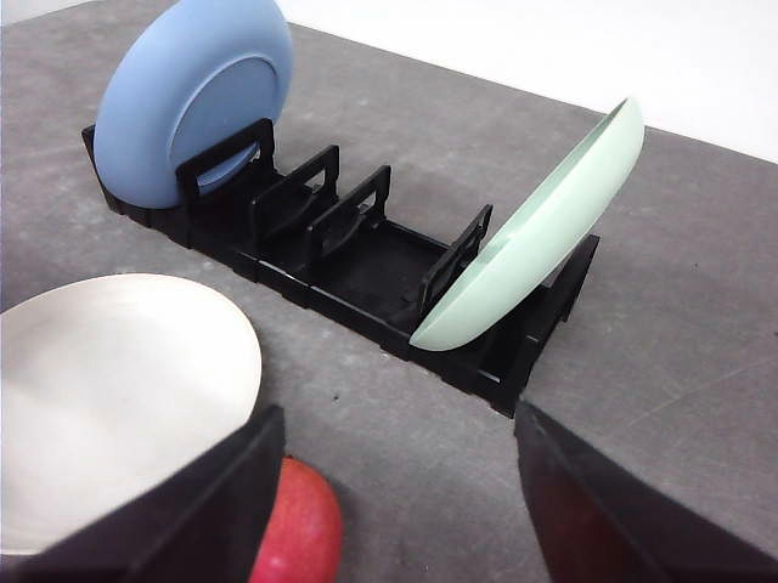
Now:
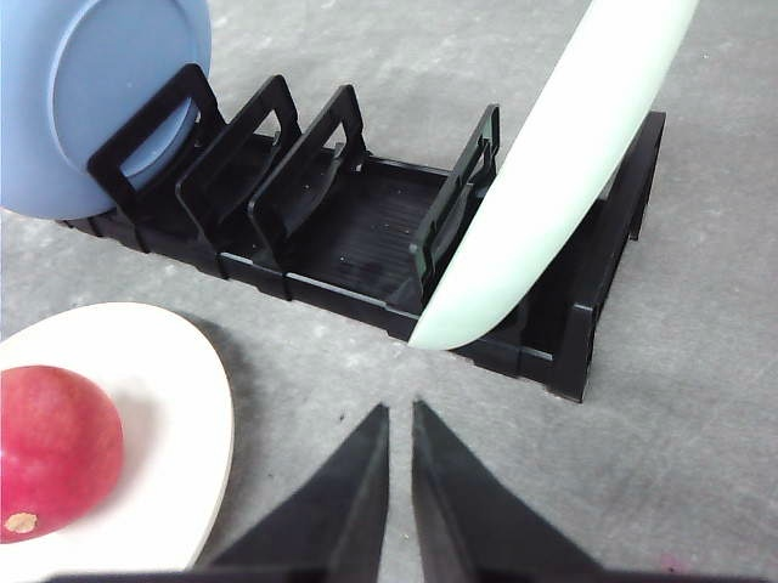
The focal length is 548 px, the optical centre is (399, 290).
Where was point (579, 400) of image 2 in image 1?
[511, 416]
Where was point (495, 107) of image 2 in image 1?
[490, 206]
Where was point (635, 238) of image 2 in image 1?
[564, 320]
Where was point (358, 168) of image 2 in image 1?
[374, 225]
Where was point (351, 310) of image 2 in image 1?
[355, 324]
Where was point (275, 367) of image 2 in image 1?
[287, 352]
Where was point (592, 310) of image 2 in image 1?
[537, 343]
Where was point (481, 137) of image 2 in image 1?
[478, 224]
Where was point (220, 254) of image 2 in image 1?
[258, 261]
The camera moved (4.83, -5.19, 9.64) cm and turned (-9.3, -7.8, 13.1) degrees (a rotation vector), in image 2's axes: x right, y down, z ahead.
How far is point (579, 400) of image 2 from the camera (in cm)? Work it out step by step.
In image 1: (511, 416)
Lens distortion: small
Corrected for the turn = (511, 416) rotated by (9.3, 7.8, -13.1) degrees = (604, 291)
Parallax in y = 291 - 400 = -109 px
Pixels from centre = 291 - 290 = 1 px
Depth = (focal length · move down - pixels from centre · move ahead) / parallax = (548 · (-5.19) - 1 · 9.64) / (-109) = (-2844.12 - 9.64) / (-109) = -2853.76 / (-109) = 26.2 cm
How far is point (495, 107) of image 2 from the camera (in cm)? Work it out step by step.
In image 1: (490, 206)
Lens distortion: small
Corrected for the turn = (490, 206) rotated by (9.3, 7.8, -13.1) degrees = (540, 79)
Parallax in x = 540 - 495 = 45 px
Pixels from centre = 540 - 399 = 141 px
Depth = (focal length · move right - pixels from centre · move ahead) / parallax = (548 · 4.83 - 141 · 9.64) / 45 = (2646.84 - 1359.24) / 45 = 1287.6 / 45 = 28.6 cm
